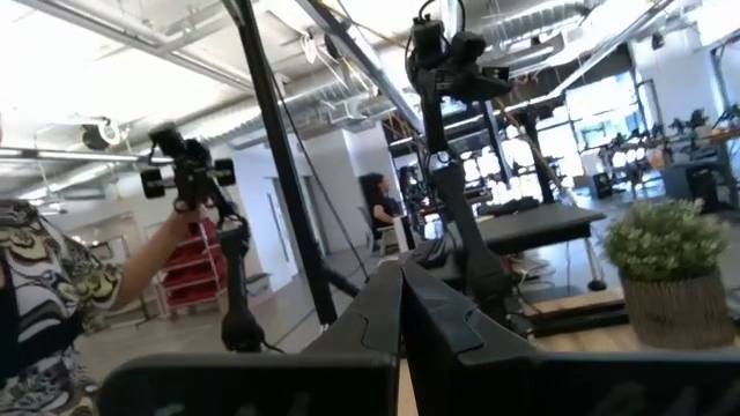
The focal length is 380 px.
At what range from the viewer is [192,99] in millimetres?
4363

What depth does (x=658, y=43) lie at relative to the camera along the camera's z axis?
455.8 centimetres

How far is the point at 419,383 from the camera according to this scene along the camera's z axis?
0.08 meters

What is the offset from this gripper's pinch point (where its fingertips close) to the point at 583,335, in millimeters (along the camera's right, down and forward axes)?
(401, 219, 603)

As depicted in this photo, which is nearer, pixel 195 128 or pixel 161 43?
pixel 161 43

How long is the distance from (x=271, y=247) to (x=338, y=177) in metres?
1.38

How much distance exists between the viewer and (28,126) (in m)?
3.78

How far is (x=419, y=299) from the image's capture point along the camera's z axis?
8.1 cm

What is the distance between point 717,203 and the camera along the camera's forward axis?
388.7cm

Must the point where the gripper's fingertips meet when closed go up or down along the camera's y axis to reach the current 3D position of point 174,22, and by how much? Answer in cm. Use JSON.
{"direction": "up", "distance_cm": 142.4}

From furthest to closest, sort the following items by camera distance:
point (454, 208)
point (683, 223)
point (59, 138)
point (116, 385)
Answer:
point (59, 138) > point (454, 208) > point (683, 223) > point (116, 385)

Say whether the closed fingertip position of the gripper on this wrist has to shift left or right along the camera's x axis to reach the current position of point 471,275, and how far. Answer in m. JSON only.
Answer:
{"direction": "right", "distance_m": 0.206}

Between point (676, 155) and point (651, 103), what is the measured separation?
721mm

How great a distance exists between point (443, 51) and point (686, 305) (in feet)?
1.89

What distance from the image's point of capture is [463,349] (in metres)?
0.06

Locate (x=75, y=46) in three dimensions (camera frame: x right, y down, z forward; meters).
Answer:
(-2.304, -1.302, 2.951)

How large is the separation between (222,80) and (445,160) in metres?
3.31

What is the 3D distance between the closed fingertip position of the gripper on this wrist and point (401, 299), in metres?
0.03

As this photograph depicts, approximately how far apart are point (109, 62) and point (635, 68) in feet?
18.94

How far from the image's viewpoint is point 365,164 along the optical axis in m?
5.18

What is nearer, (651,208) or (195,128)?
(651,208)

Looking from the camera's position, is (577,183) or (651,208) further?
(577,183)

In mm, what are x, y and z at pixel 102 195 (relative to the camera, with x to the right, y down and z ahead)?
(-3723, -217, 5251)

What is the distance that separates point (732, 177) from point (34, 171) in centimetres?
797.5

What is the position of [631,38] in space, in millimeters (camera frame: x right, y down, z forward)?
(3301, -2152, 4647)

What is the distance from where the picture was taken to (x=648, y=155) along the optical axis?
14.685 feet

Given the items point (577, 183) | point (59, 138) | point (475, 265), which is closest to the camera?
point (475, 265)
